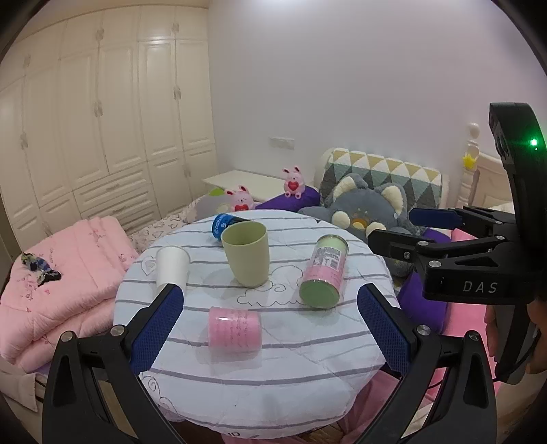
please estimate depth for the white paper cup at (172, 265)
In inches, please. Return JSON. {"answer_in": 14}
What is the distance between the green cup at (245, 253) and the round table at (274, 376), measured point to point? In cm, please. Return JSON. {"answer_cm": 19}
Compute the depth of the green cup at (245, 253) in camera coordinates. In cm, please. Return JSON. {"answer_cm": 33}
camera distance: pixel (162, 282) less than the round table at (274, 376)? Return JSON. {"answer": false}
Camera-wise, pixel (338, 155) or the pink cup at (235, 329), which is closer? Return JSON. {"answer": "pink cup at (235, 329)"}
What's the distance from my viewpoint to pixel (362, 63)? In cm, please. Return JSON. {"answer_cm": 87}
